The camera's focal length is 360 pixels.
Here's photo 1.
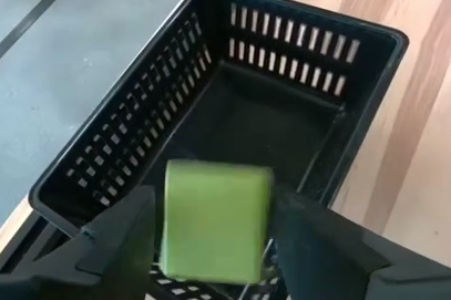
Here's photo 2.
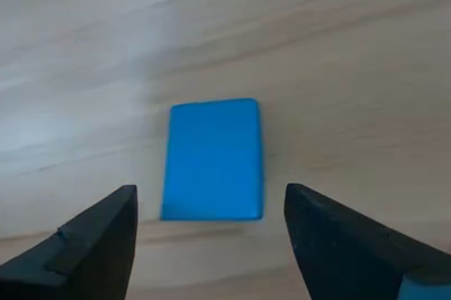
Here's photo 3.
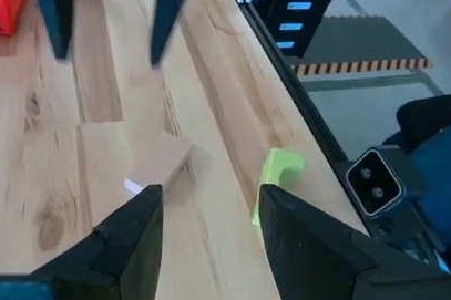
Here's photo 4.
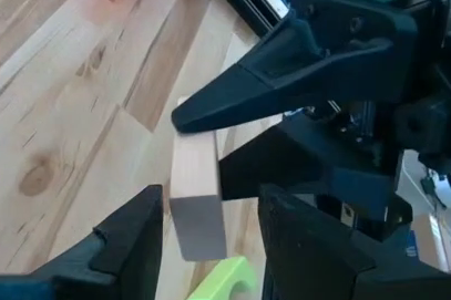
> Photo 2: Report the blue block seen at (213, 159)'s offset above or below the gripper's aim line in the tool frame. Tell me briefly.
You need 12 mm up.
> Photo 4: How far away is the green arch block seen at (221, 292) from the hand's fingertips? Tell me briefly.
Distance is 208 mm.
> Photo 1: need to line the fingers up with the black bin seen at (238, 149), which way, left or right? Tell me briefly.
For the black bin seen at (238, 149), it's right.
